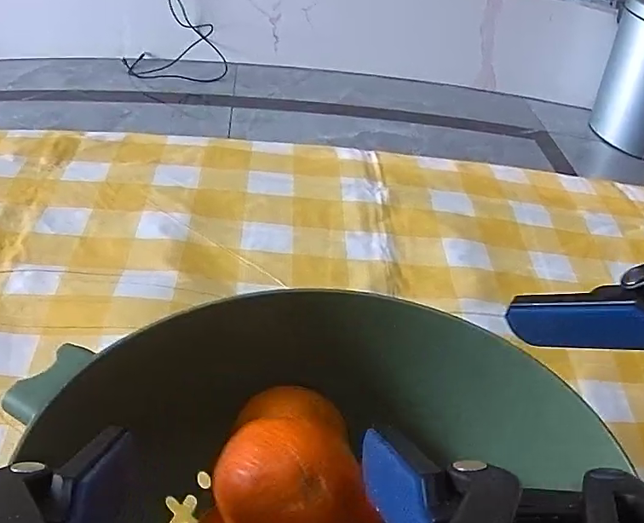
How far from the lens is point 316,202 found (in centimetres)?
41.5

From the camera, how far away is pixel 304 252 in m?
0.375

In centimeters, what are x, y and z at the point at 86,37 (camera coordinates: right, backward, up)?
(-58.8, -147.9, 58.2)

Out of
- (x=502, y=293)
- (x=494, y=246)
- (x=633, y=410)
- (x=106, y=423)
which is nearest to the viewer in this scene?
(x=106, y=423)

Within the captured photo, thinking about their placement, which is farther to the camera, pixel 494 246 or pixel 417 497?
pixel 494 246

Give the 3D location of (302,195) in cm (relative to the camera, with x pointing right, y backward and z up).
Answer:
(-1.2, -41.8, 4.3)

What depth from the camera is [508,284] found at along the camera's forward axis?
378 millimetres

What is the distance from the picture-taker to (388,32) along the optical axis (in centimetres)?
155.5

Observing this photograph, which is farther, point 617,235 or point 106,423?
point 617,235

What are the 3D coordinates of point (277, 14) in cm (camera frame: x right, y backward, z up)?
(-10.0, -150.2, 61.7)

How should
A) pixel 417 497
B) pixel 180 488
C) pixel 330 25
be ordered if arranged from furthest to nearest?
1. pixel 330 25
2. pixel 180 488
3. pixel 417 497

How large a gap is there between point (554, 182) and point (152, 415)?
0.391m

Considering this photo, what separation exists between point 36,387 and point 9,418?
99mm

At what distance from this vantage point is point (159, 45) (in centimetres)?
152.1

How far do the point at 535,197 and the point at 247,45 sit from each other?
4.065 feet

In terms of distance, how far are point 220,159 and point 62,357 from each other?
274 millimetres

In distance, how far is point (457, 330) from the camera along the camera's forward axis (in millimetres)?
227

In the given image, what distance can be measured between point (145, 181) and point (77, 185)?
0.045 meters

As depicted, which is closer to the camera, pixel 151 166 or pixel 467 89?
pixel 151 166

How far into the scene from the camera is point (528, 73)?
1646mm

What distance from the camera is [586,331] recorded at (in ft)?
0.569

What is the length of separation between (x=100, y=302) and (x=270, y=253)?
0.337 ft

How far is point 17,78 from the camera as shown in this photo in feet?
4.628
